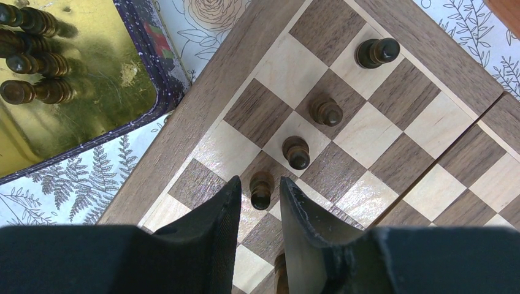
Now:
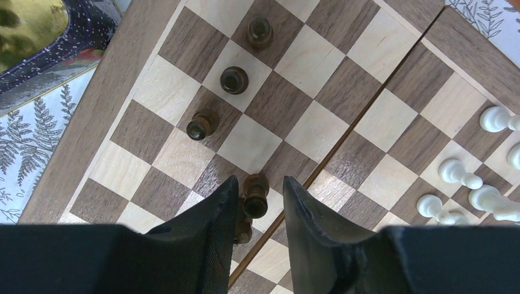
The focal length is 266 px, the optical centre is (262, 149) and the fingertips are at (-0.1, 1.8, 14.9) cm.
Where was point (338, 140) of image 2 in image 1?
[387, 208]
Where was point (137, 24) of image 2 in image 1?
[206, 91]
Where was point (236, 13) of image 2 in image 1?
[302, 87]
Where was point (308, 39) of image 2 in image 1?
[368, 115]
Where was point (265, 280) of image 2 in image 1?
out of view
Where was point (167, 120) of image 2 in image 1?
[223, 179]
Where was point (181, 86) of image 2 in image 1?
[242, 149]
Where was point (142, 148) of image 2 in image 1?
[197, 202]
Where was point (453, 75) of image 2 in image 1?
[505, 155]
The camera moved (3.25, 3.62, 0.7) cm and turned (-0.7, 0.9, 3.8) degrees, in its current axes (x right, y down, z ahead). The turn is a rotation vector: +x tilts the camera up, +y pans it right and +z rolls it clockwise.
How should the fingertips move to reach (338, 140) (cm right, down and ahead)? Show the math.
Match in image 1: (387, 208)
Lens distortion: small
Without the rotation = (387, 208) rotated by (0.7, -0.9, -3.8) degrees = (385, 196)
Disparity in y = 196 - 140 = 56 px
Pixels from centre = 196 - 149 = 47 px
Depth = (focal length * move down - pixels from centre * move ahead) / disparity = (266 * 3.62 - 47 * 0.7) / 56 = (962.92 - 32.9) / 56 = 930.02 / 56 = 16.6 cm
Right of the camera = (x - centre x) * depth / focal length = (338 - 262) * 16.6 / 266 = 4.7 cm
Down from the camera = (y - centre y) * depth / focal length = (140 - 149) * 16.6 / 266 = -0.6 cm
From the fingertips = (right, down, depth) - fingertips = (4.7, -0.6, 16.6) - (-0.1, 1.8, 14.9) = (4.8, -2.4, 1.7) cm
Between the fingers? no
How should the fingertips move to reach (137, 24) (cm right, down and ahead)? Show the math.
Match in image 1: (206, 91)
Lens distortion: small
Without the rotation = (206, 91) rotated by (0.7, -0.9, -3.8) degrees = (198, 91)
Disparity in y = 91 - 24 = 67 px
Pixels from centre = 91 - 149 = -58 px
Depth = (focal length * move down - pixels from centre * move ahead) / disparity = (266 * 3.62 - (-58) * 0.7) / 67 = (962.92 - (-40.6)) / 67 = 1003.52 / 67 = 15.0 cm
Right of the camera = (x - centre x) * depth / focal length = (137 - 262) * 15.0 / 266 = -7.0 cm
Down from the camera = (y - centre y) * depth / focal length = (24 - 149) * 15.0 / 266 = -7.0 cm
From the fingertips = (right, down, depth) - fingertips = (-7.0, -7.0, 15.0) - (-0.1, 1.8, 14.9) = (-6.9, -8.8, 0.1) cm
Between the fingers? no
